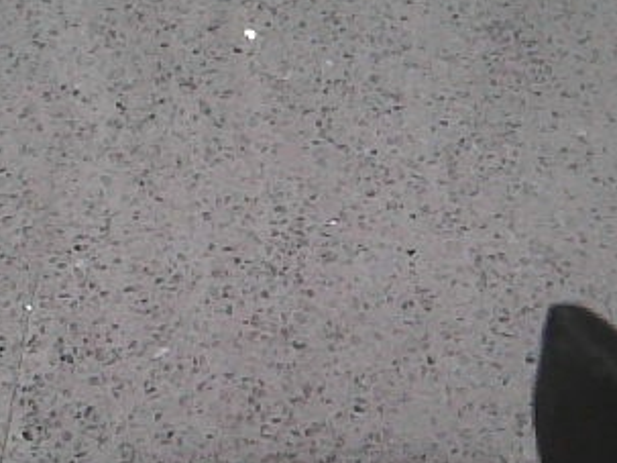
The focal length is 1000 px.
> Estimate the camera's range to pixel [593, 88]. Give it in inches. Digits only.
14.6
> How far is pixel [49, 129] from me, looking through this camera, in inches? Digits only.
13.5
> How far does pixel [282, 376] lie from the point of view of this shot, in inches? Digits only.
12.1
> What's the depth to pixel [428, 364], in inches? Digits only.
12.4
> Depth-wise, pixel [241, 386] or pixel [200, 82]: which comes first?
pixel [241, 386]
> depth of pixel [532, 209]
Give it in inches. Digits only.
13.6
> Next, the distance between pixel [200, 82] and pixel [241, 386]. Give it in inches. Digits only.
4.5
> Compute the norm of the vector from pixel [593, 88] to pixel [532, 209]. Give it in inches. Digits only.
2.3
